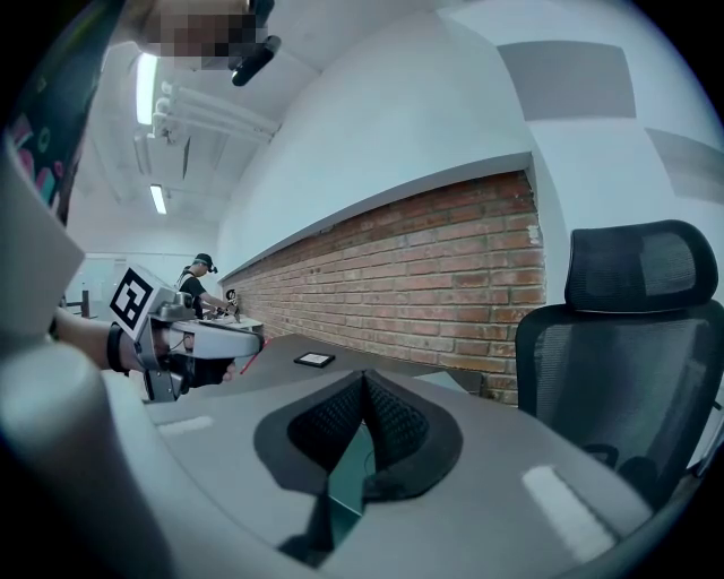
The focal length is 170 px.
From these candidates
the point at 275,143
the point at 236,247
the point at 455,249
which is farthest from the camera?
the point at 236,247

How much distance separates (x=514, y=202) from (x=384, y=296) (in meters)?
0.599

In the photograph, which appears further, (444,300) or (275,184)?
(275,184)

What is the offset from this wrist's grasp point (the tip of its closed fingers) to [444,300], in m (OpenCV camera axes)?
(0.292, -0.003, 0.468)

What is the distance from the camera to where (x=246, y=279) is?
2.148 m

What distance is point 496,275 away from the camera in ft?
1.523

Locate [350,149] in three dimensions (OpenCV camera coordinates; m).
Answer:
(-0.065, -0.634, 0.667)

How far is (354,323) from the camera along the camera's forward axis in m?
0.843

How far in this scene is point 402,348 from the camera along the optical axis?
2.231ft

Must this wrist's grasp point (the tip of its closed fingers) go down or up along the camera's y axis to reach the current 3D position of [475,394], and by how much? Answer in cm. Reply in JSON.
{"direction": "down", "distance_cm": 24.7}

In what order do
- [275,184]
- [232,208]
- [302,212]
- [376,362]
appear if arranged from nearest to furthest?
1. [376,362]
2. [302,212]
3. [275,184]
4. [232,208]

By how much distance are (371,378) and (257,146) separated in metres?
3.160

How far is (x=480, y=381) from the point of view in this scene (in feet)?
1.425

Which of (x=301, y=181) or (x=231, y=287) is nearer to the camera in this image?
(x=301, y=181)

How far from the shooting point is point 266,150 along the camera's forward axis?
59.07 inches

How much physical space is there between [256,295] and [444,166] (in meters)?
2.122

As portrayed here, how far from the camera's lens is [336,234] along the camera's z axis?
918 mm

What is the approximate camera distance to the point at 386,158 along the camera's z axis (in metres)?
0.552

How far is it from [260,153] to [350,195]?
6.854ft

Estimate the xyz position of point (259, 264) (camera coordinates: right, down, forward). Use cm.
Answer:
(-117.7, -25.0, 173.7)

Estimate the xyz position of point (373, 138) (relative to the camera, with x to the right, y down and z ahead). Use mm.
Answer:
(41, -619, 581)

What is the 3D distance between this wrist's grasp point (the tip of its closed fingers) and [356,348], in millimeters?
777

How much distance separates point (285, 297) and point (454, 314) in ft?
4.013

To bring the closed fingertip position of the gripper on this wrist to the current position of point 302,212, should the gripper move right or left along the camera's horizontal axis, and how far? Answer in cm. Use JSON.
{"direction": "left", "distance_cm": 34.9}

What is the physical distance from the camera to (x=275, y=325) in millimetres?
1471

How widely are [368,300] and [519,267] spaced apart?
60.4cm

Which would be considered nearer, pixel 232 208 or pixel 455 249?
pixel 455 249
